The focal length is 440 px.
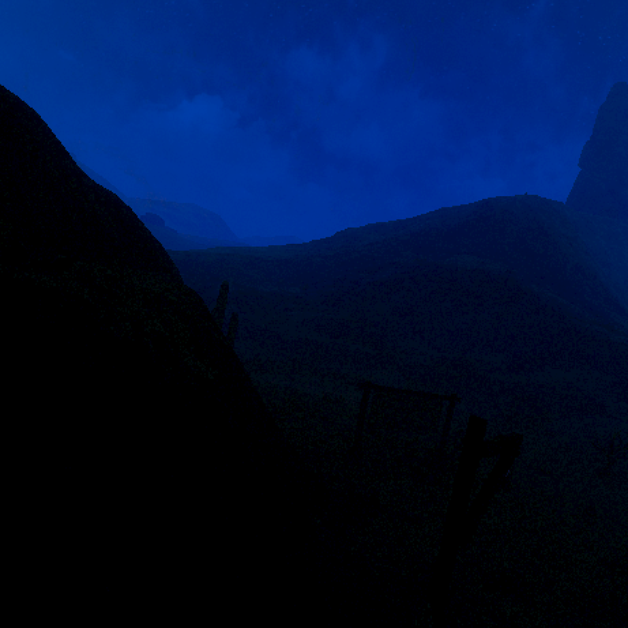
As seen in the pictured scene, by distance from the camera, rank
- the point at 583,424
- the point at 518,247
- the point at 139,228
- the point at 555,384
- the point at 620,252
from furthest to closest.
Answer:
the point at 620,252 → the point at 518,247 → the point at 555,384 → the point at 583,424 → the point at 139,228

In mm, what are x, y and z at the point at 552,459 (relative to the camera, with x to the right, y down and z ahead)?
(9466, 5790, 16407)

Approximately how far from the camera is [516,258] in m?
45.3

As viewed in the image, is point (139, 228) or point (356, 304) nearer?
point (139, 228)

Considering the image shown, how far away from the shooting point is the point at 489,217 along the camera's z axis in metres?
50.8

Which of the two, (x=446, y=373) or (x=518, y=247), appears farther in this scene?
(x=518, y=247)

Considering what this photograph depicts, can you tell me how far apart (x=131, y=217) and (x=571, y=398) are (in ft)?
81.1

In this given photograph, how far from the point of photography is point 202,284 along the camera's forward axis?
42014 millimetres

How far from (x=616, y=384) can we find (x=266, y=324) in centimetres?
2441

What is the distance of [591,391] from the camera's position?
25.2 metres

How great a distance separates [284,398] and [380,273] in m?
25.9

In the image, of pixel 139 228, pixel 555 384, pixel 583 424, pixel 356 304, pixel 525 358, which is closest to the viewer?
pixel 139 228

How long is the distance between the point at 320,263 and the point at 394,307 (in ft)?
55.3

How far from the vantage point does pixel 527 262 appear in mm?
45119

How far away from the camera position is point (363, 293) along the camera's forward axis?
37.6 meters

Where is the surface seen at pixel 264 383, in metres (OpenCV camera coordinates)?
(-2.23, 3.20, 20.10)

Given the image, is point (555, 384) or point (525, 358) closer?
point (555, 384)

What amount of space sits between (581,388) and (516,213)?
31953mm

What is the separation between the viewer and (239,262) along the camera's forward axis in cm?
5110

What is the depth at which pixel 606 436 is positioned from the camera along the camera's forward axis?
20889 mm

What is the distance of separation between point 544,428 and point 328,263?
3206 centimetres

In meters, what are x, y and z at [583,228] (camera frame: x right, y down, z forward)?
(39.74, -12.69, 61.97)

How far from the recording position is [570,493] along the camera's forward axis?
500 inches
